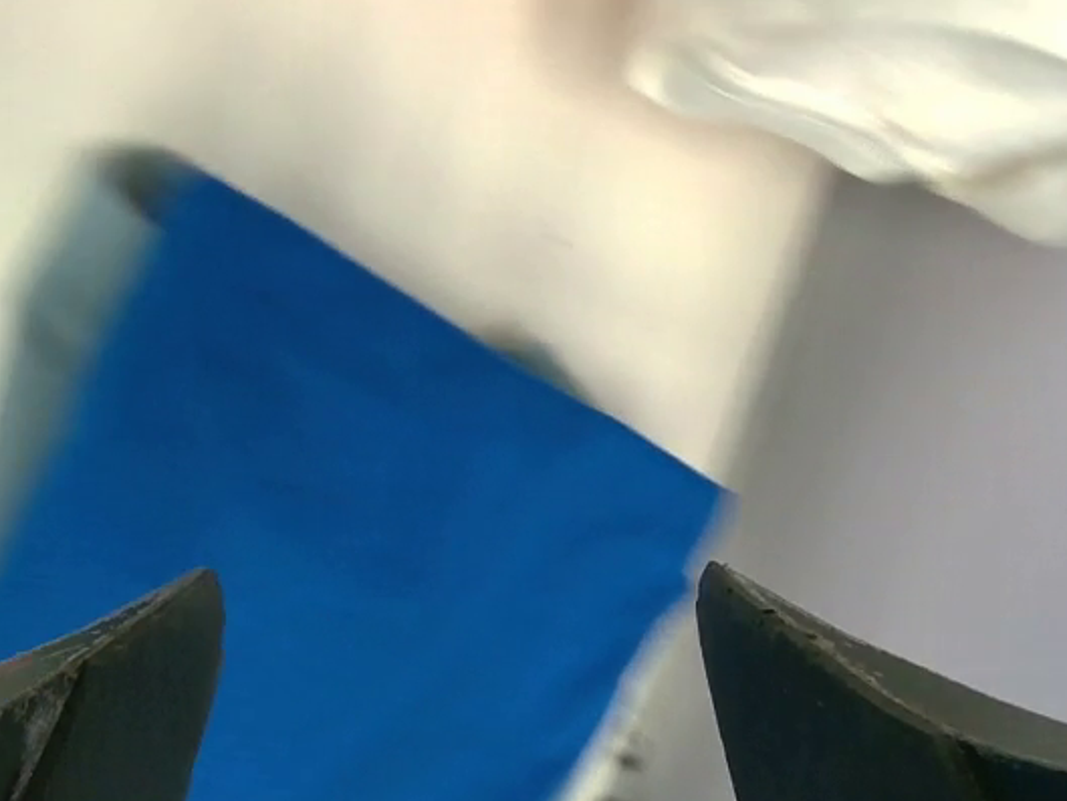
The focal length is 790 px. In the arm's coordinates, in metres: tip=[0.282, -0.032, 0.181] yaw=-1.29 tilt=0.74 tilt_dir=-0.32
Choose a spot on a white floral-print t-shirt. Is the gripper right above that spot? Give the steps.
White floral-print t-shirt: pixel (888, 91)
Spot straight below the gripper: (275, 433)
Offset right in the image ≈ 0.170 m
Offset up in the image ≈ 0.109 m
Image right, in the arm's axes = (cos(yaw), sin(yaw)) = (cos(-1.29), sin(-1.29)) = (0.277, -0.961)
Image up, in the arm's axes = (-sin(yaw), cos(yaw)) = (0.961, 0.277)
Move = offset right × image right + offset up × image up = 0.170 × (0.277, -0.961) + 0.109 × (0.961, 0.277) = (0.152, -0.133) m
Goal = tip + move = (0.282, -0.032) + (0.152, -0.133) = (0.434, -0.165) m
Length of the move = √(0.152² + (-0.133)²) = 0.202 m
Lined up (within 0.02 m)? 0.202 ≥ 0.02, so no
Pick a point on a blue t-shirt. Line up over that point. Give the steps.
Blue t-shirt: pixel (345, 596)
Spot straight below the gripper: (275, 433)
Offset right in the image ≈ 0.021 m
Offset up in the image ≈ -0.063 m
Image right, in the arm's axes = (cos(yaw), sin(yaw)) = (cos(-1.29), sin(-1.29)) = (0.277, -0.961)
Image up, in the arm's axes = (-sin(yaw), cos(yaw)) = (0.961, 0.277)
Move = offset right × image right + offset up × image up = 0.021 × (0.277, -0.961) + (-0.063) × (0.961, 0.277) = (-0.055, -0.038) m
Goal = tip + move = (0.282, -0.032) + (-0.055, -0.038) = (0.227, -0.070) m
Length of the move = √((-0.055)² + (-0.038)²) = 0.067 m
Lined up before the move (within 0.02 m)? 0.067 ≥ 0.02, so no
